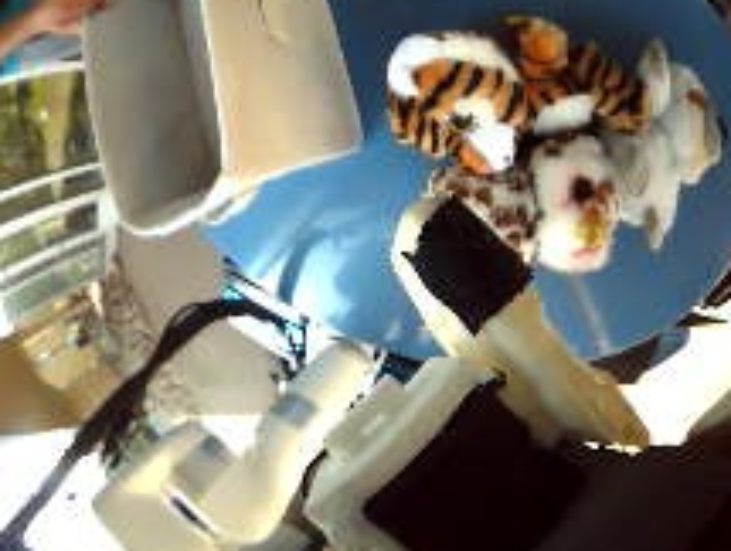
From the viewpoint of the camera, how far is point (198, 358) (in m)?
2.818

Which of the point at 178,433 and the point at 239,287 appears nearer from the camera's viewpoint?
the point at 178,433

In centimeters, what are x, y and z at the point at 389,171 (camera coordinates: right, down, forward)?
(2.5, -9.8, 23.8)

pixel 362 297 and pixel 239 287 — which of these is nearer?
pixel 362 297

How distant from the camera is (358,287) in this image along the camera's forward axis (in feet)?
1.051

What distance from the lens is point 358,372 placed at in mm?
412

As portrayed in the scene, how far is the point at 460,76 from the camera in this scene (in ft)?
0.357

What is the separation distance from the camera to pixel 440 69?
0.111 m

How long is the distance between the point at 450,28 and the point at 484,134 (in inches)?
4.72

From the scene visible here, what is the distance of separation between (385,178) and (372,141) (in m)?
0.038

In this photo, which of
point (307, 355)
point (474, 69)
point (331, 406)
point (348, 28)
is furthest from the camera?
point (307, 355)

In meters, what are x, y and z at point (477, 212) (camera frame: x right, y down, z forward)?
(0.069, -0.036, 0.152)

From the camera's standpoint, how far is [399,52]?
0.383 feet

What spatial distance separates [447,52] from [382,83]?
0.365ft

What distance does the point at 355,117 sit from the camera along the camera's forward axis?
0.210 meters

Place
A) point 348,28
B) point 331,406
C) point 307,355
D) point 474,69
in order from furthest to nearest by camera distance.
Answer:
point 307,355, point 331,406, point 348,28, point 474,69

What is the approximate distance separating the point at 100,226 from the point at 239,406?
9.829 feet

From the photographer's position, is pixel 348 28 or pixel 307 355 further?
pixel 307 355

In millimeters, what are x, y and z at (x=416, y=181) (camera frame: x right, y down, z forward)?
(49, -86, 234)

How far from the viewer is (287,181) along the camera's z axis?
0.286 metres

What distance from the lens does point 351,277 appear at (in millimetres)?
318

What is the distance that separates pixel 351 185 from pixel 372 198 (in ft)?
0.085

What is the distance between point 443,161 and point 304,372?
344 millimetres
